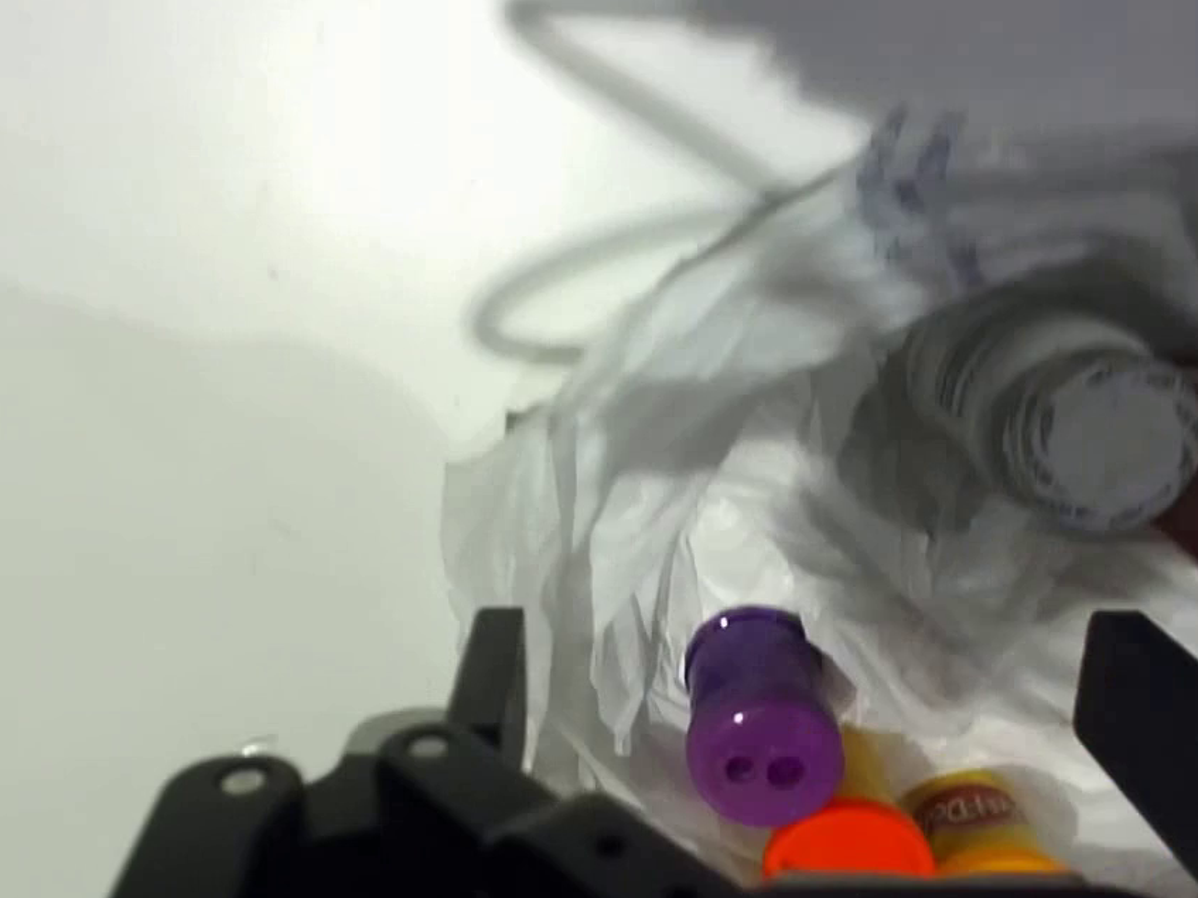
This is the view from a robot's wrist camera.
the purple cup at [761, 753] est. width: 4 cm
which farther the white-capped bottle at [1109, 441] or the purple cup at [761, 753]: the purple cup
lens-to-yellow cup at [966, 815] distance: 34 cm
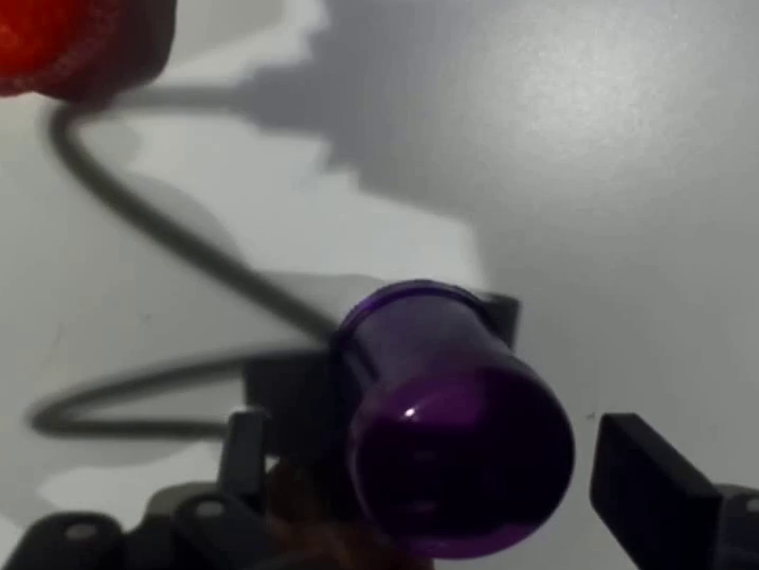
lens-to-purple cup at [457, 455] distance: 15 cm
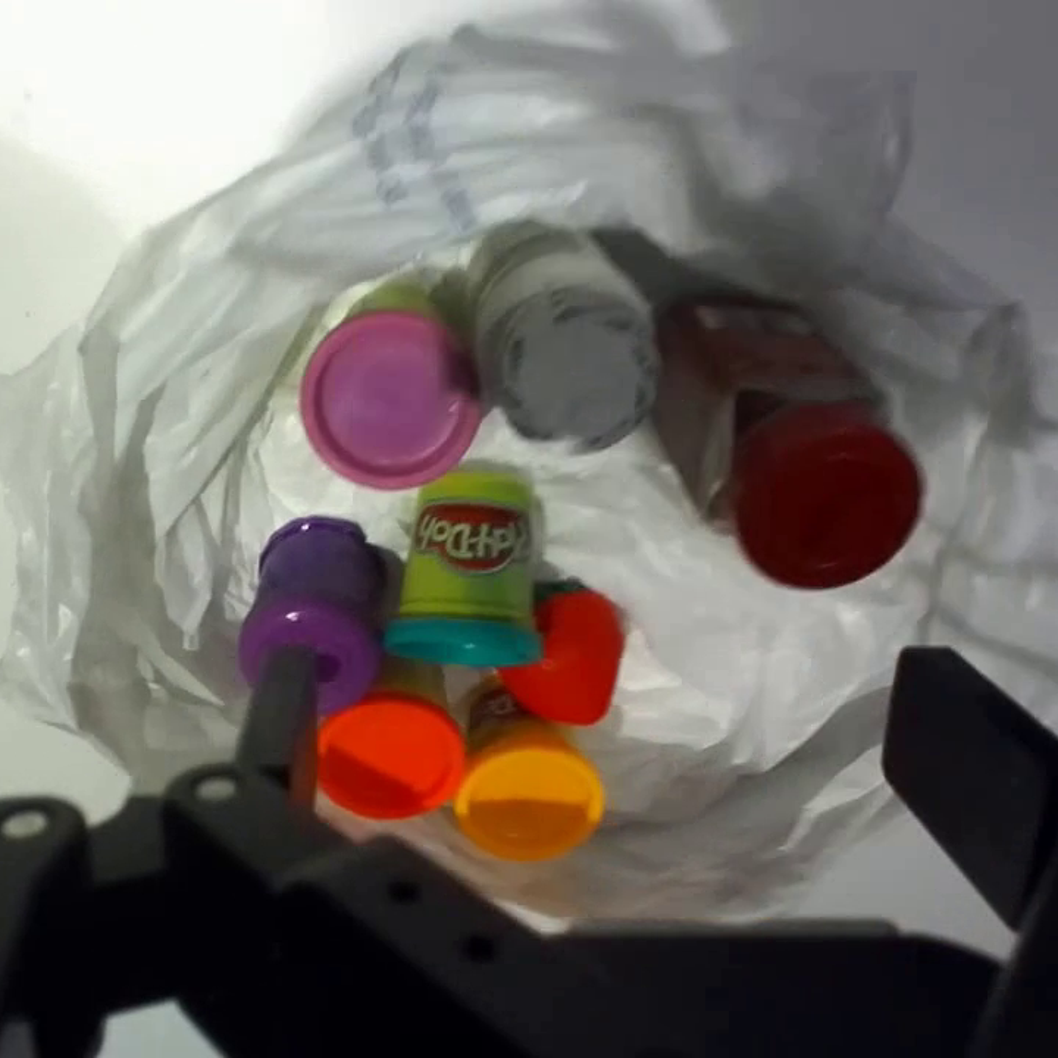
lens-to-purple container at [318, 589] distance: 34 cm
